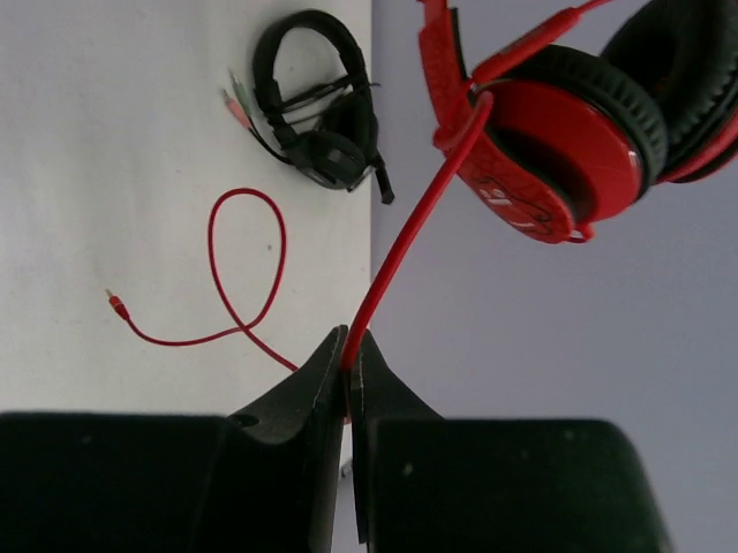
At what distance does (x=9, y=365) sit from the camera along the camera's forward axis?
328 millimetres

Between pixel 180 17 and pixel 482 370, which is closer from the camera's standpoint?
pixel 180 17

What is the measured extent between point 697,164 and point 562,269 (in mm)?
387

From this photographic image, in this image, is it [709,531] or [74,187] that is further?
[709,531]

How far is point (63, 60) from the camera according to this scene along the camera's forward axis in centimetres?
32.8

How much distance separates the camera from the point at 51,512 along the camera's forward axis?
30 mm

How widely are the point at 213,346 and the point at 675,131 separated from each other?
438 mm

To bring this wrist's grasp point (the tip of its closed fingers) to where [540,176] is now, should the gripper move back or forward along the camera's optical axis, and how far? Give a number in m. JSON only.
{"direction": "forward", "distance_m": 0.039}

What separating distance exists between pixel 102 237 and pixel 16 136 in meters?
0.09

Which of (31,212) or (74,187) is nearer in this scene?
(31,212)

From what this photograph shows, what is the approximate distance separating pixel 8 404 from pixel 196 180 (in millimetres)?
239

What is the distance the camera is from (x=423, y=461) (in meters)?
0.03

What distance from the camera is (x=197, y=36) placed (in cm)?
41.3

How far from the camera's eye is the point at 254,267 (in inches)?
20.32

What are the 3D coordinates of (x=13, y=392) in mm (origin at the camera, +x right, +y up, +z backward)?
(-265, -81, -332)

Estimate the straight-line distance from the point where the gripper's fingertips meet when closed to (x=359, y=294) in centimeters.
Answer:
56.2

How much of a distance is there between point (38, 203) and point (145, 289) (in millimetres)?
111

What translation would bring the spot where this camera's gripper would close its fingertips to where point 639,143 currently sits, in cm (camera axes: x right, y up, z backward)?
(11.2, 7.1, -2.5)

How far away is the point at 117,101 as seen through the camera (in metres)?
0.36

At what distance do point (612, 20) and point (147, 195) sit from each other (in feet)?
1.69

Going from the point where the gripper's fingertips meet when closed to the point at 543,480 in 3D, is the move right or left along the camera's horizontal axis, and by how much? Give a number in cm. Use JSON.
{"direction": "right", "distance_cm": 1.9}

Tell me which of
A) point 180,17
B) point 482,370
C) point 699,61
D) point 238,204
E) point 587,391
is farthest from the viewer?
point 482,370

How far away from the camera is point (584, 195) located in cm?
19.3

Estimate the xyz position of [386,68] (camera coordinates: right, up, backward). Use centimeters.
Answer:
(2.5, 30.9, -64.6)

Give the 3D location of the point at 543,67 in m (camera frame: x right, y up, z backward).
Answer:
(0.070, 0.087, -0.179)

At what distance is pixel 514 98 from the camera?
18.3 centimetres

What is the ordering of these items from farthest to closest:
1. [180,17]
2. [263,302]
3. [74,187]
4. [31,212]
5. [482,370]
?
[482,370] → [263,302] → [180,17] → [74,187] → [31,212]
